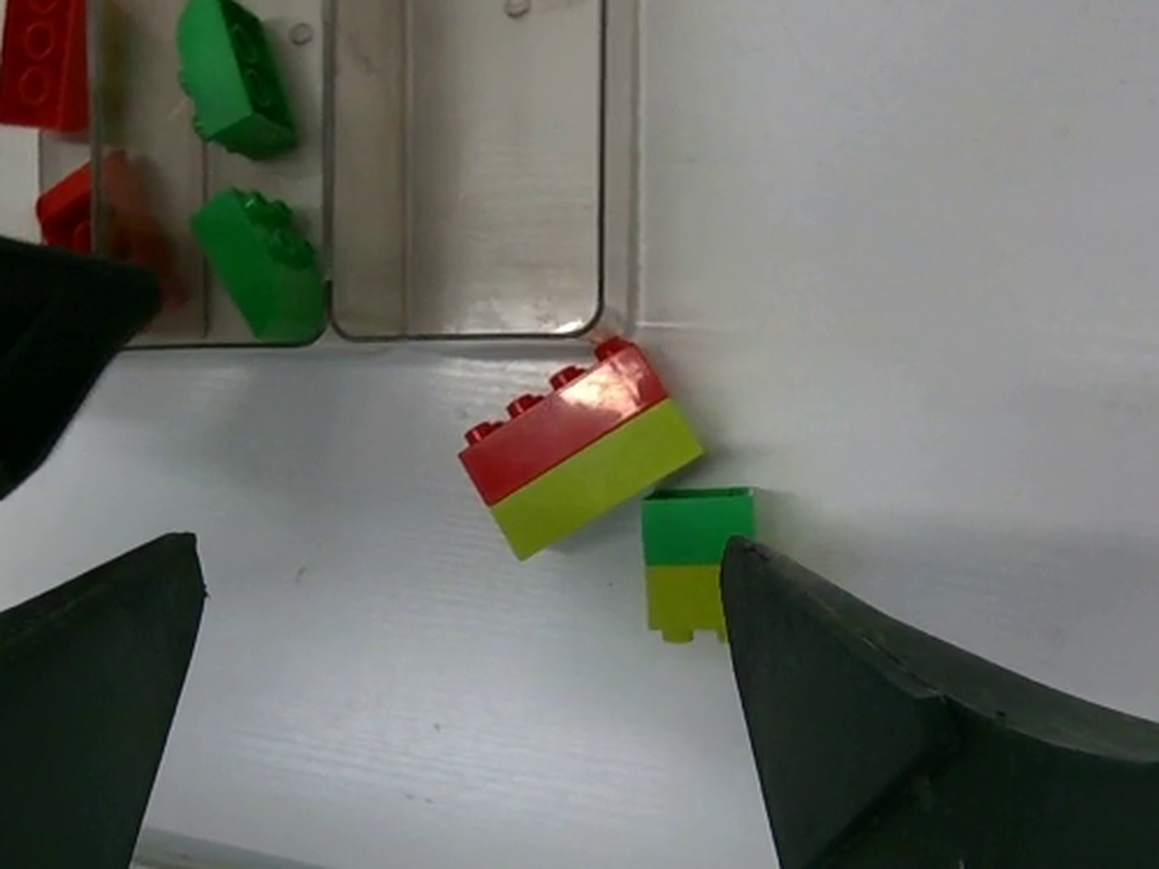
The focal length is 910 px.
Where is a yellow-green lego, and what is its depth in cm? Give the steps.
Pixel: (654, 443)
Edges: (506, 535), (688, 424)
Size in pixels = √((688 - 506)² + (535 - 424)²) = 213 px
True size ≈ 6.3 cm
Depth = focal length × true size / size in pixels = 910 × 6.3 / 213 = 26.9 cm
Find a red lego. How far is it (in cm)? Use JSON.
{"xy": [42, 49], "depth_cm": 32.7}
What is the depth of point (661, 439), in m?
0.261
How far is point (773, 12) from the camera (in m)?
0.278
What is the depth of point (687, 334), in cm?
28.9
